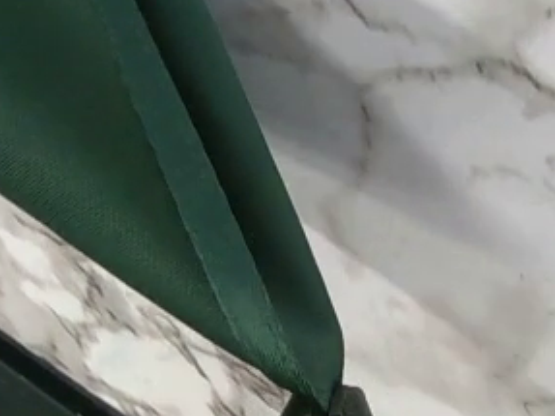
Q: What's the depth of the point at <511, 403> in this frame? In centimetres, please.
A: 21.0
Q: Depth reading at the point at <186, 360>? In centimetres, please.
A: 26.5
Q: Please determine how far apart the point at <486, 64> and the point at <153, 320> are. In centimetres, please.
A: 14.5
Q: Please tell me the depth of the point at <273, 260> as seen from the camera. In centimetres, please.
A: 16.3
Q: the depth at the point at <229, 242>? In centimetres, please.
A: 16.8
